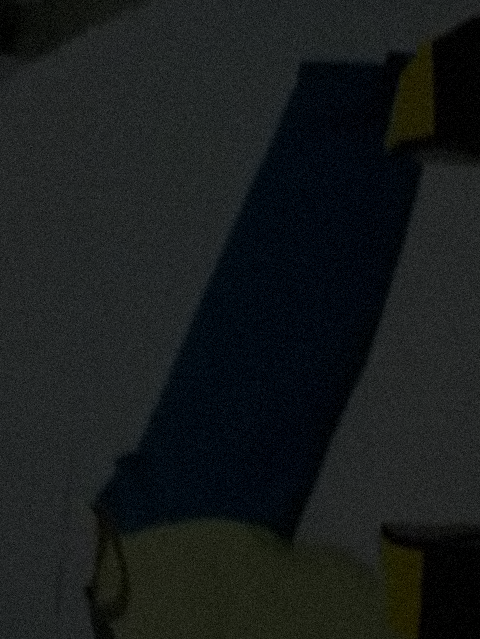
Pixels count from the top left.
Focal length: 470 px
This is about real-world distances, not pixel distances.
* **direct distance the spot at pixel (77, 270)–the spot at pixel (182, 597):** 31.7 centimetres
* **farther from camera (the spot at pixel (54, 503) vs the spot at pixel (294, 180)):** The spot at pixel (54, 503)
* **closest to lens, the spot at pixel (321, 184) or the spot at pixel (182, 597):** The spot at pixel (321, 184)
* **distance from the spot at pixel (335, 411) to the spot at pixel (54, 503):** 39.3 centimetres
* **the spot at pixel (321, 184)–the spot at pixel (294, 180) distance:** 2.0 centimetres
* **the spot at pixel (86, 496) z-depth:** 42.8 centimetres
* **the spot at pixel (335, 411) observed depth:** 23.4 centimetres
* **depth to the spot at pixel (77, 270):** 45.0 centimetres
